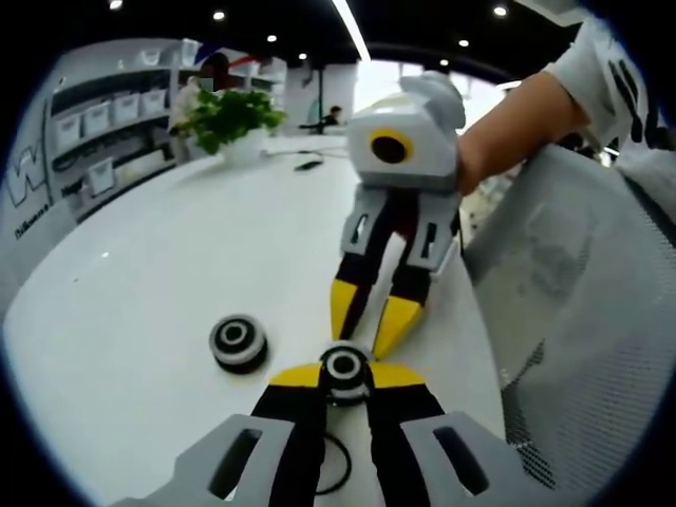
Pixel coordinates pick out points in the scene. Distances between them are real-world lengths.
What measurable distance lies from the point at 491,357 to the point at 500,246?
0.140 m

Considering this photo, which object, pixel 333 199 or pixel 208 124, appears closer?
pixel 333 199

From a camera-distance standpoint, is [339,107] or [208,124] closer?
[208,124]

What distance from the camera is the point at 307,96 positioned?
3558 mm

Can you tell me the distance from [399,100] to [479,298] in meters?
0.234

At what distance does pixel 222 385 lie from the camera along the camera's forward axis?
122 mm

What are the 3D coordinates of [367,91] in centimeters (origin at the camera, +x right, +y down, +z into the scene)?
(47.3, -343.5, 359.7)

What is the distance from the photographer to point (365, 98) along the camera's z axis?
12.071ft

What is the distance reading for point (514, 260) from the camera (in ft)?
0.647

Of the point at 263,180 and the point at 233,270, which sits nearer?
the point at 233,270

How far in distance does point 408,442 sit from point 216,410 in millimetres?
126

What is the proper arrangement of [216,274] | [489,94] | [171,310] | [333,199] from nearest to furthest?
[171,310], [216,274], [333,199], [489,94]

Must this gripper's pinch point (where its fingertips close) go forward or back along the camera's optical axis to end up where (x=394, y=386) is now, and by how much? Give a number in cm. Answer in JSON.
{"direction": "back", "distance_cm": 3.6}

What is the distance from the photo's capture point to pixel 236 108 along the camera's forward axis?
526mm

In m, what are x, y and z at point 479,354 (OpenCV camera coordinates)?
(0.109, 0.075, 0.147)

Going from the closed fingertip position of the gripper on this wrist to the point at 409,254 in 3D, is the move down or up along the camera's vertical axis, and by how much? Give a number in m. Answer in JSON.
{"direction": "up", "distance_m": 0.064}

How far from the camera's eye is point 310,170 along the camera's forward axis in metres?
0.581

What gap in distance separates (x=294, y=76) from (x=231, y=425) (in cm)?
502.6

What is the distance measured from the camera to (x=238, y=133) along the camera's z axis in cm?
57.6

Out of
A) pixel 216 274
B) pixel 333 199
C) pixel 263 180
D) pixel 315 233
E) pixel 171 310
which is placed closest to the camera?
pixel 171 310

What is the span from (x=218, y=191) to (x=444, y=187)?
1.601ft

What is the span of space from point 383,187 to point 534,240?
6.77 inches

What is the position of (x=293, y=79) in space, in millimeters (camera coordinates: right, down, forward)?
(-1004, -3618, 3333)

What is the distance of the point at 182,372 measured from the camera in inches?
4.80

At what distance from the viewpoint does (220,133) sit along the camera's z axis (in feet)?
1.839

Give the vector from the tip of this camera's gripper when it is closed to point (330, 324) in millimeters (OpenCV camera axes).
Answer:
(-14, -8, 58)

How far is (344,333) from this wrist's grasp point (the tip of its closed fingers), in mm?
40
